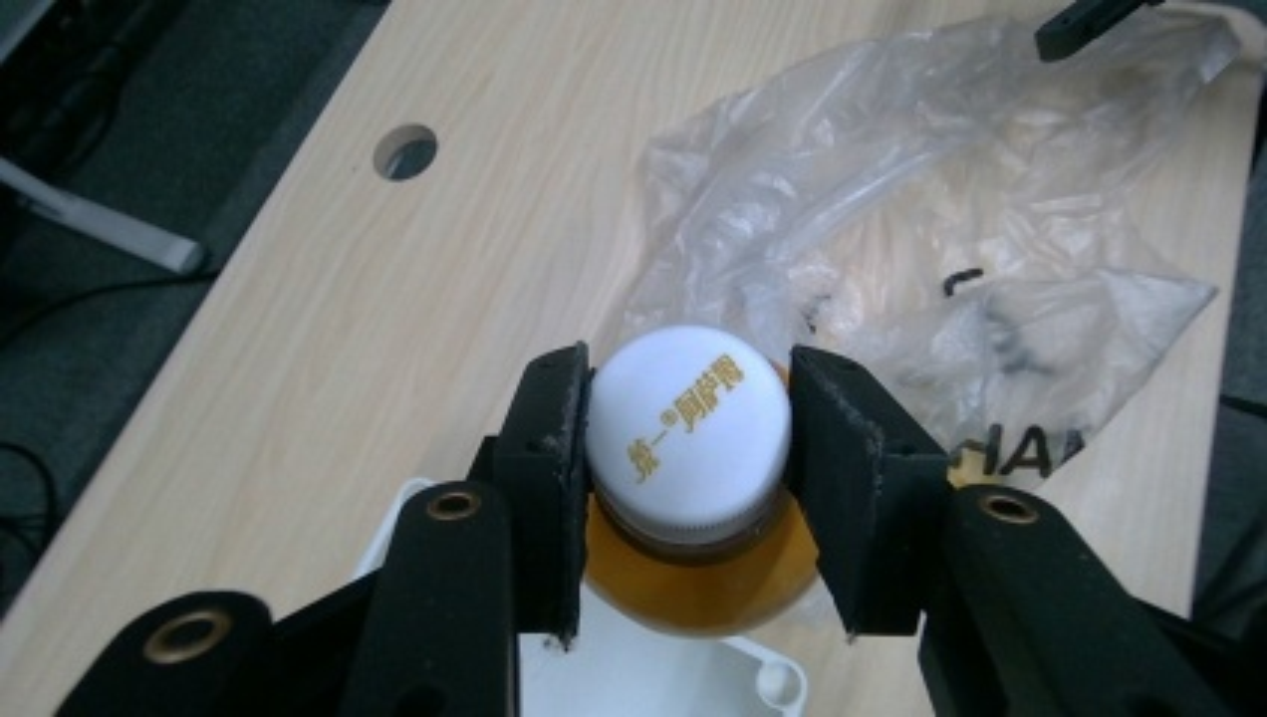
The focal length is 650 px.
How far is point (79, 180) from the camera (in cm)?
147.5
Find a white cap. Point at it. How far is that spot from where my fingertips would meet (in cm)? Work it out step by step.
Where the fingertips would meet: pixel (689, 401), depth ≈ 11.4 cm
White cap: pixel (688, 434), depth ≈ 9.1 cm
Forward = object depth − fingertip depth = 9.1 − 11.4 = -2.3 cm
Right of the fingertips ≈ -0.2 cm
Down from the fingertips ≈ 0.3 cm
Total distance = √(forward² + right² + down²) = √((-2.3)² + (-0.2)² + 0.3²) = 2.3 cm
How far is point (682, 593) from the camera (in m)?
0.102
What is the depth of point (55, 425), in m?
1.278
